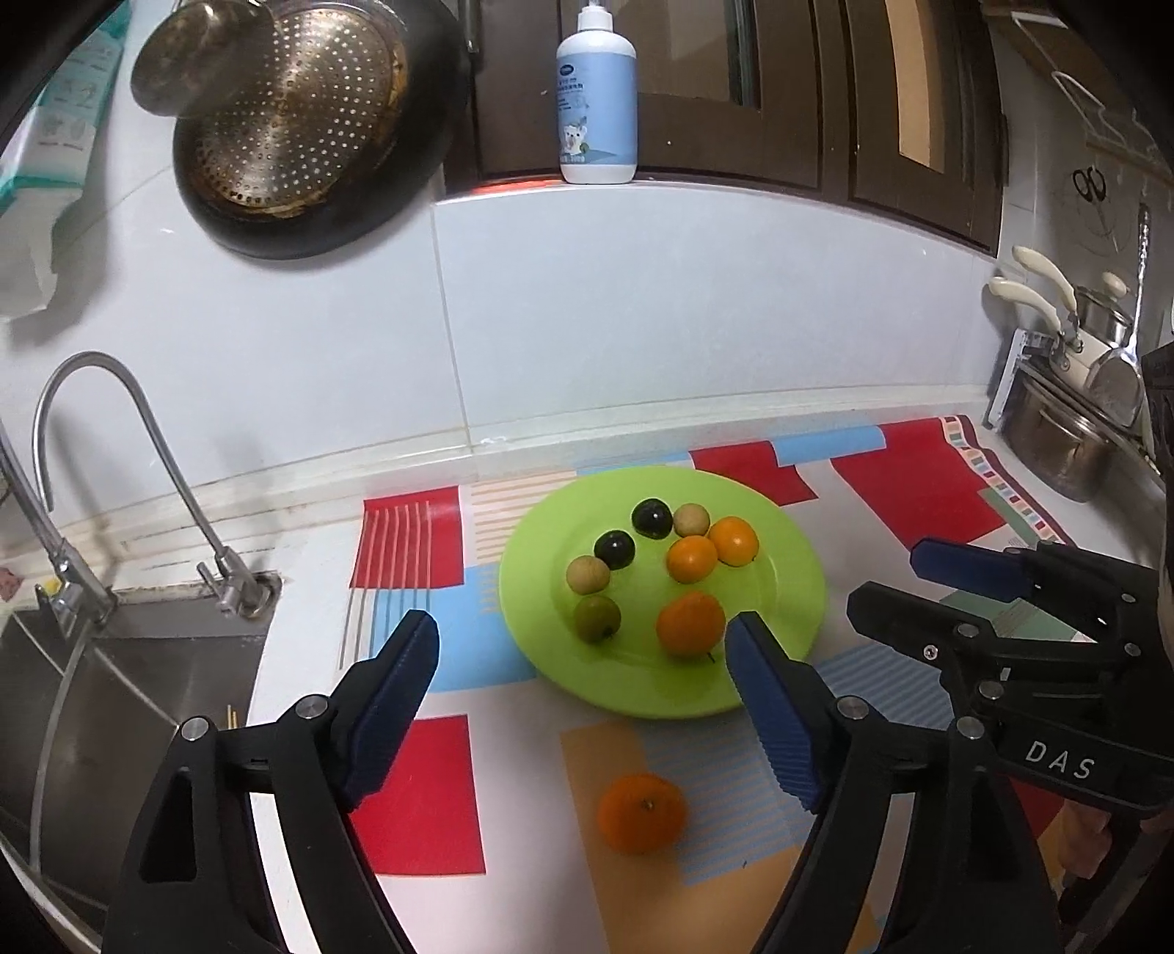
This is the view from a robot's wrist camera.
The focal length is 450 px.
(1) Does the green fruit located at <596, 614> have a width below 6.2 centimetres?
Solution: Yes.
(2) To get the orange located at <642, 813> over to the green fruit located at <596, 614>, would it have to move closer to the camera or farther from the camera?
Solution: farther
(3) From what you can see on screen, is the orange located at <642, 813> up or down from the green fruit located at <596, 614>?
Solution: down
